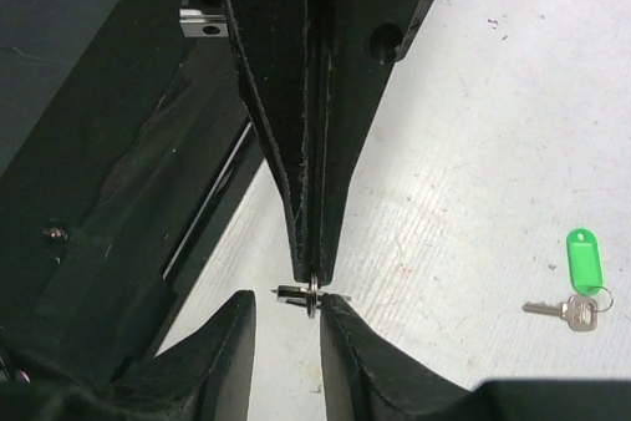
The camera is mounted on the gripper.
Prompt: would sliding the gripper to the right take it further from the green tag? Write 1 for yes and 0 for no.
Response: 0

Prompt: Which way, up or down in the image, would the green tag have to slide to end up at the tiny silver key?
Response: Down

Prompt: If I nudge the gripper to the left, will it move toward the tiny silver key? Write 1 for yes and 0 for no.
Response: 0

